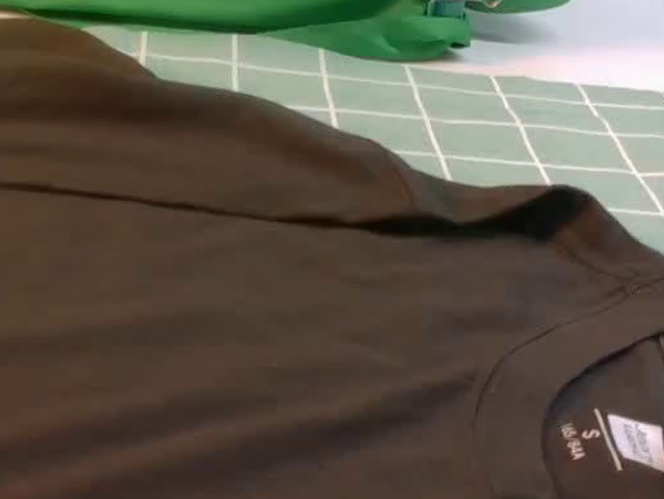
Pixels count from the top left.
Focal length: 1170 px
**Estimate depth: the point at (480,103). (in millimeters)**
604 mm

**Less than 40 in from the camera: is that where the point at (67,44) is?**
Yes

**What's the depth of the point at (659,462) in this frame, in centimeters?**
38.7 cm

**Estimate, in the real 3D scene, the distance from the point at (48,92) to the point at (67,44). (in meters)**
0.036 m

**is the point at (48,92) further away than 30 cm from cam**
Yes

